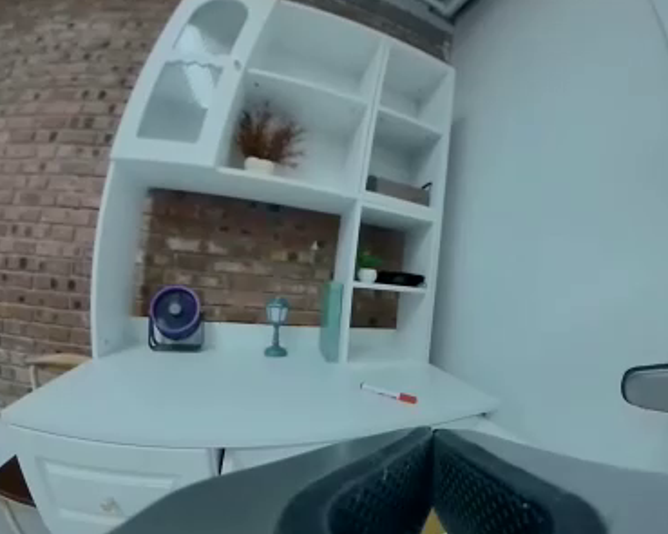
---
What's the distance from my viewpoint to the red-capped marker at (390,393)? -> 22.4 in
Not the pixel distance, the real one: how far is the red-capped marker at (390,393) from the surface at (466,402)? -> 7.1 in
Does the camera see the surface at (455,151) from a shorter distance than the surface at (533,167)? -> nope
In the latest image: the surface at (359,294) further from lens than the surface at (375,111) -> yep
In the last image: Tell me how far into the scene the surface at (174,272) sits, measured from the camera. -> 39.1 in
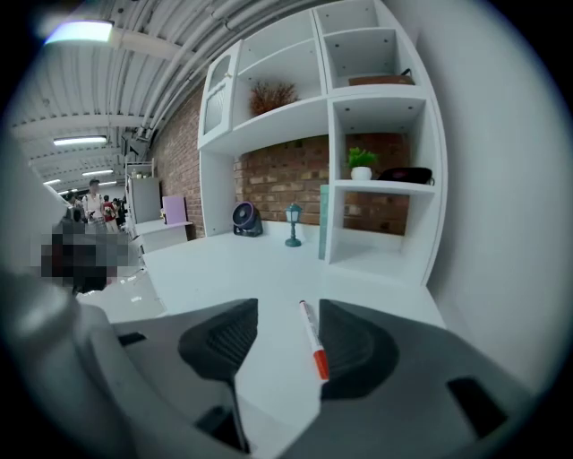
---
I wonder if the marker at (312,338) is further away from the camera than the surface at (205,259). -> nope
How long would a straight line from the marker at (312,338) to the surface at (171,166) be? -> 98.5 in
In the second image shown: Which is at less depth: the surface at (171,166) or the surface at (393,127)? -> the surface at (393,127)
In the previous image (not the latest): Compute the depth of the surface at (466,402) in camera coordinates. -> 20.6 in
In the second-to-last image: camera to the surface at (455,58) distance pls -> 49.5 in
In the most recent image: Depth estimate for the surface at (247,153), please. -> 32.5 in
